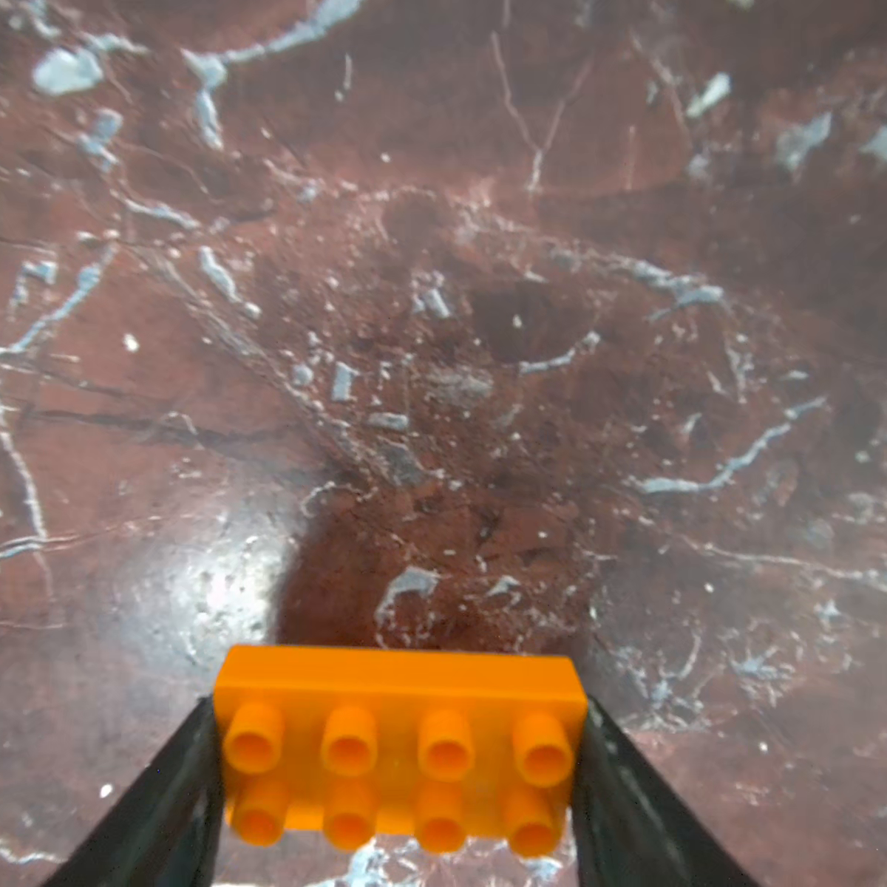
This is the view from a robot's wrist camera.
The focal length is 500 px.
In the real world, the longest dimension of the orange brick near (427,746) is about 2.3 inches.
